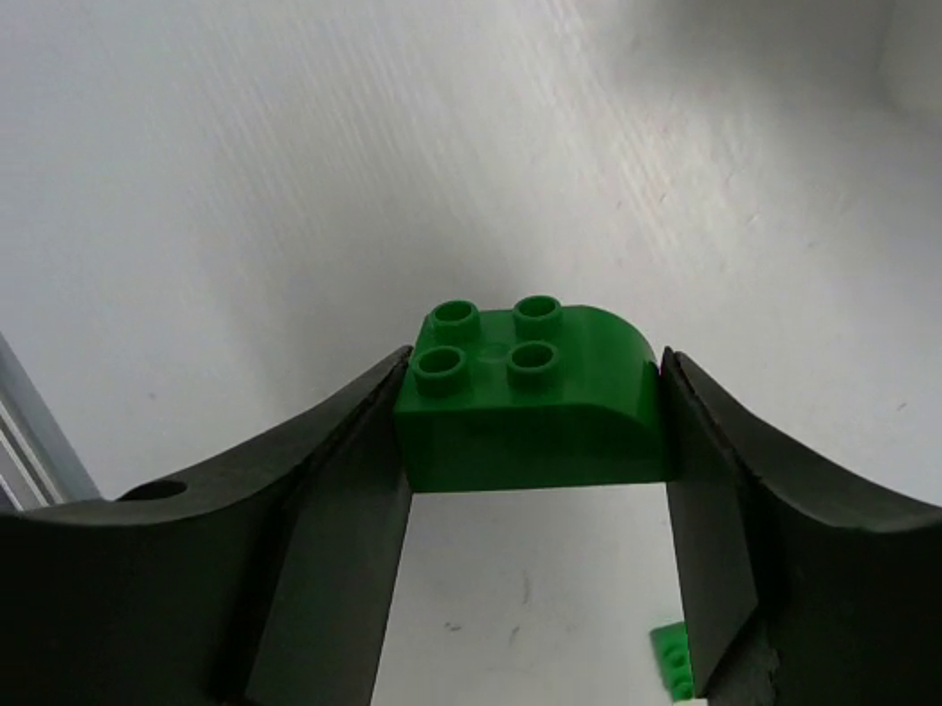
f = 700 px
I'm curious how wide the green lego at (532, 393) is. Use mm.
46 millimeters wide.
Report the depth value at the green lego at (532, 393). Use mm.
The green lego at (532, 393) sits about 116 millimeters away.
